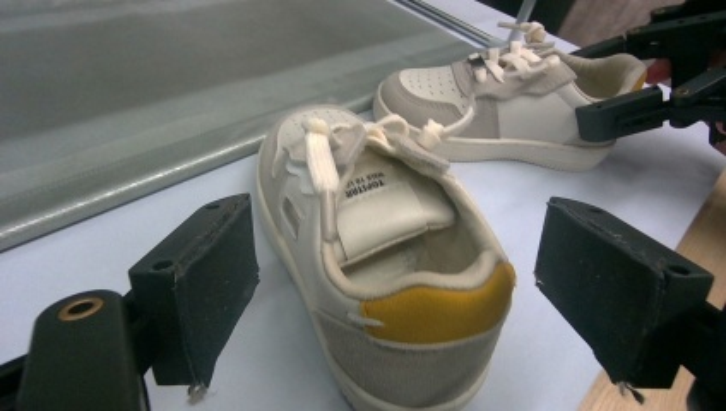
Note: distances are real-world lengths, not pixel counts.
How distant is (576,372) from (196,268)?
16.0cm

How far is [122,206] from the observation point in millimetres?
185

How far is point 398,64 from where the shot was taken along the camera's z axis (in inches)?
12.73

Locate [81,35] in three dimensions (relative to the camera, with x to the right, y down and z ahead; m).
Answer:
(-0.219, -0.133, 0.287)

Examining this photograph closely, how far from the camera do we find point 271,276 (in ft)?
0.550

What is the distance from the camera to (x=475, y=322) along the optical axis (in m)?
0.095

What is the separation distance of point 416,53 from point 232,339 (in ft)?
0.964

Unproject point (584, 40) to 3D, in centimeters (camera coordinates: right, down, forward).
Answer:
(67.2, -50.3, 111.8)

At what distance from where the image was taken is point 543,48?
0.739ft

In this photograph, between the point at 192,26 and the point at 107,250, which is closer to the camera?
the point at 107,250

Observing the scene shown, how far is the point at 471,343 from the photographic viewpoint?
9.8 centimetres

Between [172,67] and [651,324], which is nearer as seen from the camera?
[651,324]

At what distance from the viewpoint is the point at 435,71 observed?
24.0cm

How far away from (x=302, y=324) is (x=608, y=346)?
11.0 centimetres

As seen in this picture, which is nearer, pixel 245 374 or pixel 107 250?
pixel 245 374

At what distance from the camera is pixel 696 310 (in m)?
0.065

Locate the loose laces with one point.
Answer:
(322,160)

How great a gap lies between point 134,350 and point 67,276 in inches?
5.27
